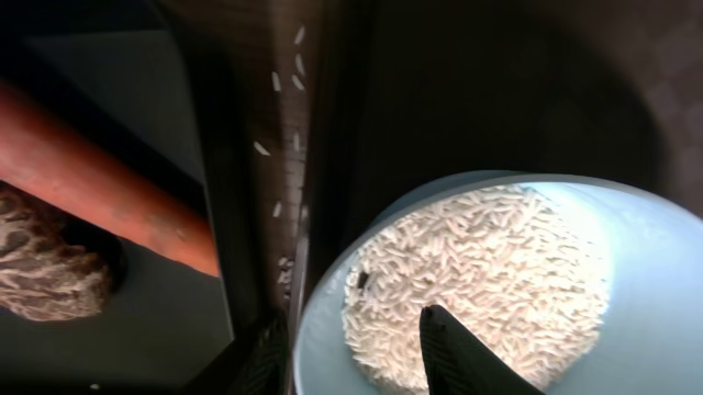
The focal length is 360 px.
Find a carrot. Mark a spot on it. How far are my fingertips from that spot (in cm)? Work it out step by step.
Where the fingertips would meet: at (350, 324), depth ~ 9.5 cm
Carrot: at (55, 165), depth ~ 11.3 cm
Ahead = object depth - fingertip depth = 11.3 - 9.5 = 1.8 cm
Right of the fingertips ~ -9.5 cm
Down from the fingertips ~ -4.4 cm
Total distance = sqrt(ahead**2 + right**2 + down**2) = sqrt(1.8**2 + (-9.5)**2 + (-4.4)**2) = 10.6 cm
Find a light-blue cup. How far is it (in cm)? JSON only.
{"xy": [643, 361], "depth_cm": 11.5}
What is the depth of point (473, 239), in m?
0.121
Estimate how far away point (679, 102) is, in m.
0.111
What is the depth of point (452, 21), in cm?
10.9
